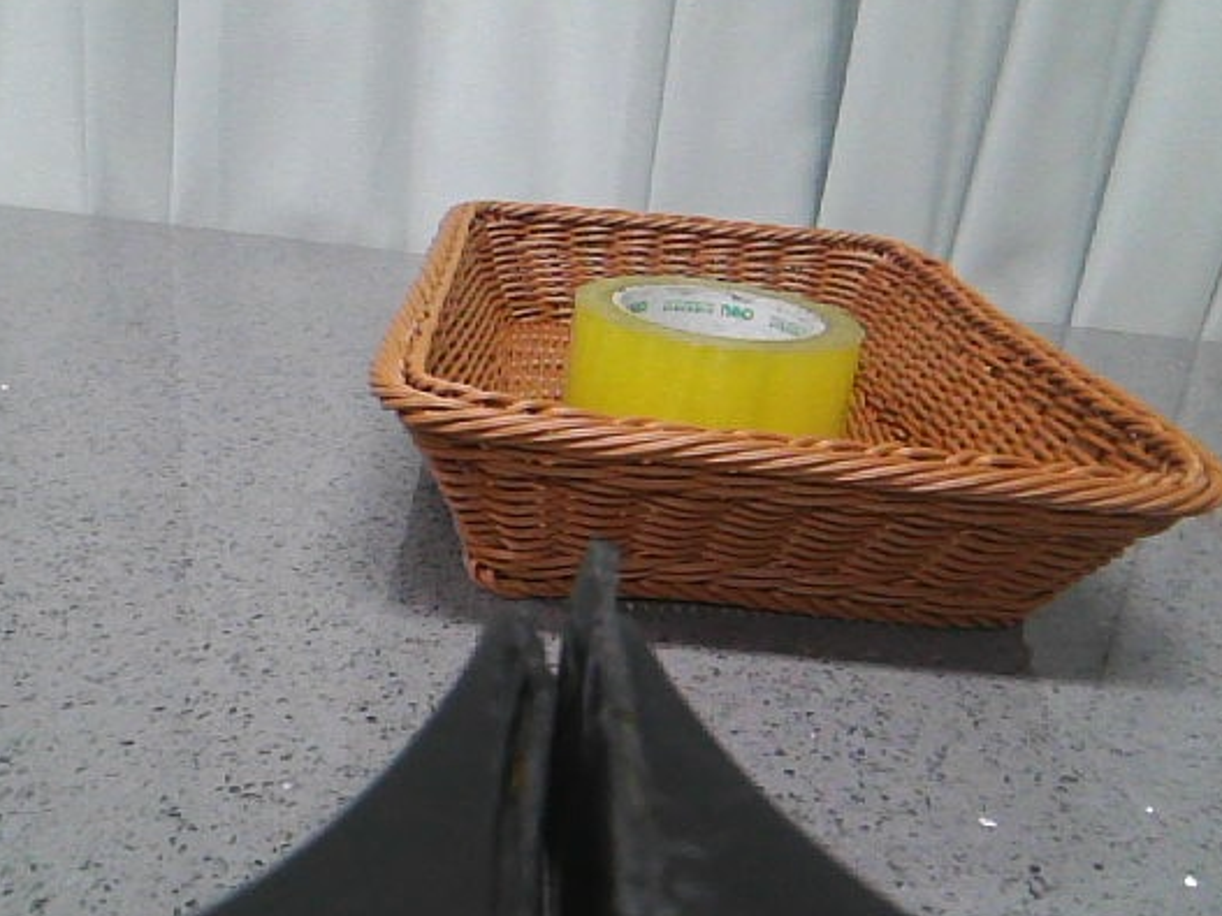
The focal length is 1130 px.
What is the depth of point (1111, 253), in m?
0.786
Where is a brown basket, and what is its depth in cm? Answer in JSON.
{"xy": [803, 525], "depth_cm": 31.1}
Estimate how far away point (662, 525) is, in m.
0.314
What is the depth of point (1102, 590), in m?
0.394
